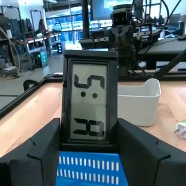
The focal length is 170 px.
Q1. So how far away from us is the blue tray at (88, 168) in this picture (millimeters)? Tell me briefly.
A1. Looking through the camera, the blue tray at (88, 168) is about 272 millimeters away.

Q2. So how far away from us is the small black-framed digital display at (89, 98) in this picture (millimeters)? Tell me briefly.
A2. Looking through the camera, the small black-framed digital display at (89, 98) is about 102 millimeters away.

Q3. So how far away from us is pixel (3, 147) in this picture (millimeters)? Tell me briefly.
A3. Looking through the camera, pixel (3, 147) is about 373 millimeters away.

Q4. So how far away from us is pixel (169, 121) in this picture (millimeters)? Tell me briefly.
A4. Looking through the camera, pixel (169, 121) is about 452 millimeters away.

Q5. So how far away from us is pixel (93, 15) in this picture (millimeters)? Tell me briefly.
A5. Looking through the camera, pixel (93, 15) is about 1084 millimeters away.

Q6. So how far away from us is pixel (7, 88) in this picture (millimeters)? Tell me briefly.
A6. Looking through the camera, pixel (7, 88) is about 3146 millimeters away.

